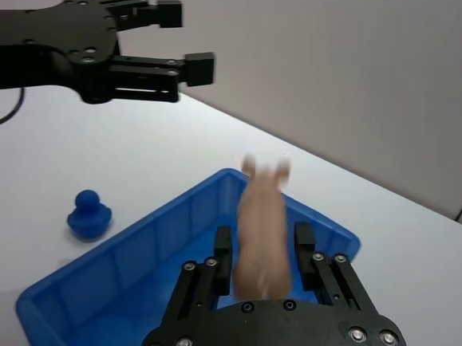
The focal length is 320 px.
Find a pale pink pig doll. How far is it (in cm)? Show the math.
Location: (261, 270)
Edges: (238, 228), (286, 228)
Size in the image = 286 - 238 = 48 px
Actual size ≈ 2.4 cm
Depth = focal length × actual size / size in the image = 320 × 2.4 / 48 = 16.0 cm
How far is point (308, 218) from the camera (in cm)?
32.9
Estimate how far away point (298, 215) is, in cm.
33.6
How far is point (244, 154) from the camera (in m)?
0.54
